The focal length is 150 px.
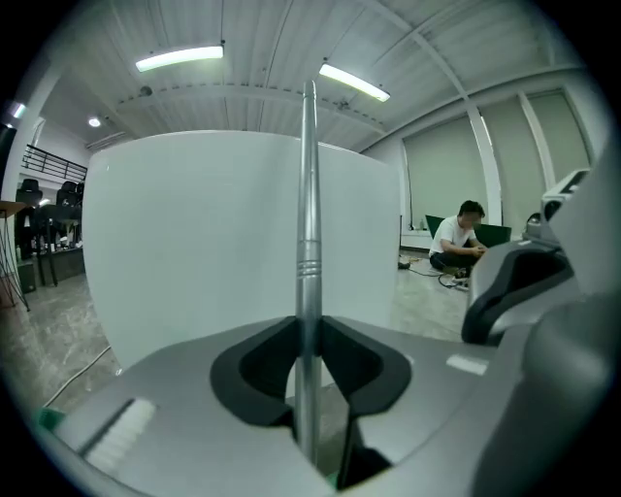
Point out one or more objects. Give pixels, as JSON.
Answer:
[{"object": "person", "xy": [461, 239]}, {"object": "metal pole", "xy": [308, 223]}]

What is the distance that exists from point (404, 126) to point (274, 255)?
12.656 feet

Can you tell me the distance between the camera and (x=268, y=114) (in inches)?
87.99

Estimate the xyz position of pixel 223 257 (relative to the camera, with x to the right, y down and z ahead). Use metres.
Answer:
(-0.126, 0.014, 0.198)

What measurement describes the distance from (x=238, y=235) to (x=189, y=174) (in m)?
0.118

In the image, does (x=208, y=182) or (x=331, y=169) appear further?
(x=331, y=169)

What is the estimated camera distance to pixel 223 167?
182 mm

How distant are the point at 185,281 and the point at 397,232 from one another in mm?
458

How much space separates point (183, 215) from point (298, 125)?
364.5 centimetres

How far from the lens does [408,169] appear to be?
248.0 cm

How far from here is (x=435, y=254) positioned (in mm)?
1384

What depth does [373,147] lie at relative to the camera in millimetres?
3064

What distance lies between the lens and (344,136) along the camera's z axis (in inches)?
118.93

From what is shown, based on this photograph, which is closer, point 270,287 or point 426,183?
point 270,287

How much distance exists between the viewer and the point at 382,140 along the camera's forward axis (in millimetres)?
2779

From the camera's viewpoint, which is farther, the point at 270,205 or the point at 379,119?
the point at 379,119

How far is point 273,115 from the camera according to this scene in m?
2.307

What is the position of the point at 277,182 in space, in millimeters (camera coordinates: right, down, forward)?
(-49, -103, 217)
